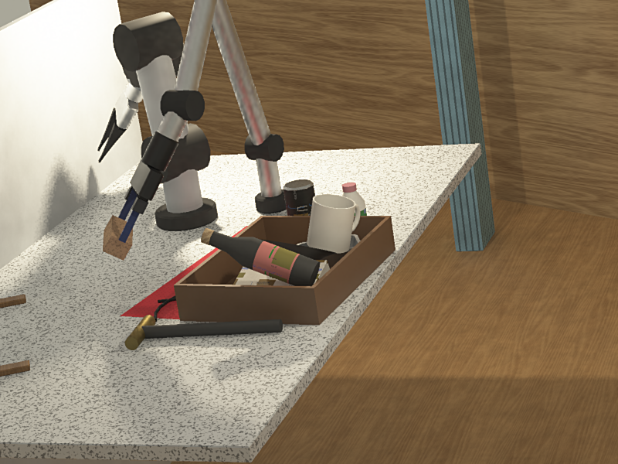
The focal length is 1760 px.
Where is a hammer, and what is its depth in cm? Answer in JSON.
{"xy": [198, 329], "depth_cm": 332.8}
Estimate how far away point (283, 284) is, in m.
3.42
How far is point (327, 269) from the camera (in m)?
3.44
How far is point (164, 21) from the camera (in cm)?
391.4
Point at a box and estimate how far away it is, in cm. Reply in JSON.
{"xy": [113, 237], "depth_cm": 355.3}
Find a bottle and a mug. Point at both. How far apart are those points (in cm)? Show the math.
Bottle: at (266, 257), depth ≈ 335.3 cm
Mug: at (332, 223), depth ≈ 348.1 cm
Gap in the image plane ≈ 14.5 cm
Depth gap = 348.1 − 335.3 = 12.8 cm
Distance = √(gap in the image plane² + depth gap²) = √(14.5² + 12.8²) = 19.3 cm
